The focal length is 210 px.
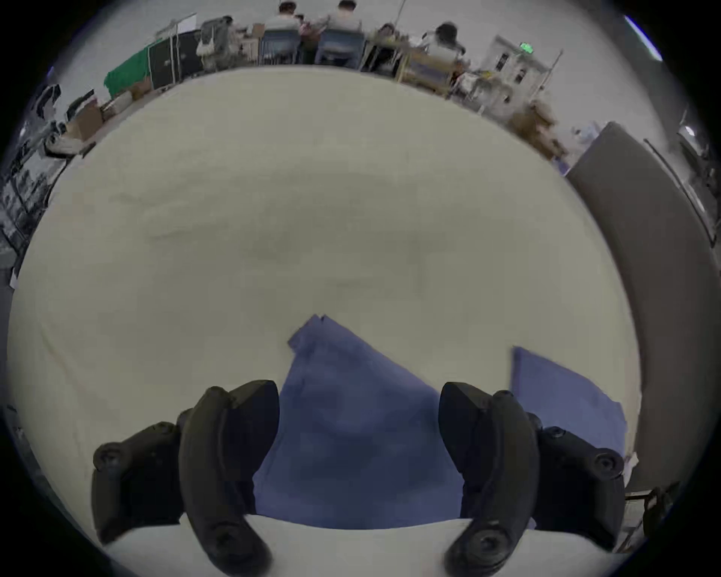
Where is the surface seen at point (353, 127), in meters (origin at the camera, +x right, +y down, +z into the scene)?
(-0.011, -0.251, 0.269)

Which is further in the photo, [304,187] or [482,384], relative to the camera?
[304,187]

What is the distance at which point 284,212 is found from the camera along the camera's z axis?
168 millimetres

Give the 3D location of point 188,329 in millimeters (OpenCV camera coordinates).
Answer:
(-115, 27, 112)

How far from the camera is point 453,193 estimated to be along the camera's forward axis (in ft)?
0.773

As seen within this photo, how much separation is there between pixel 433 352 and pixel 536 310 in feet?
0.495

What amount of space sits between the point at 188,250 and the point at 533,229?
435 mm

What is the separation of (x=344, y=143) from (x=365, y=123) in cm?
9.8

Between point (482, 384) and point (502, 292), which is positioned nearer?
point (482, 384)

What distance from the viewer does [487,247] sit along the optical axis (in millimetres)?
204

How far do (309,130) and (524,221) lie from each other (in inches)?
13.72

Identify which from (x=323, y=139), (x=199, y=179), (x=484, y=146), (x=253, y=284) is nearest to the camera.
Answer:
(x=253, y=284)

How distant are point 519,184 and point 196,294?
0.534 meters

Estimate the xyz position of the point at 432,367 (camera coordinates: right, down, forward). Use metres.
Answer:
(0.049, 0.054, 0.136)

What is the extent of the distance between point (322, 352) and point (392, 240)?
0.107 meters

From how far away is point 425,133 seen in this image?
31.6 centimetres

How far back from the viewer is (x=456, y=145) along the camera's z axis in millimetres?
325

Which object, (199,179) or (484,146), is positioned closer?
(199,179)

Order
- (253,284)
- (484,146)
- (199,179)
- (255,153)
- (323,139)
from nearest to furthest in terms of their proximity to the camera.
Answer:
(253,284) → (199,179) → (255,153) → (323,139) → (484,146)

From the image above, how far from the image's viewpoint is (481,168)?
0.301 meters

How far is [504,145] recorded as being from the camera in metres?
0.453

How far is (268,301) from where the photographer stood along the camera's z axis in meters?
0.133

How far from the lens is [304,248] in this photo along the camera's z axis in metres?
0.157
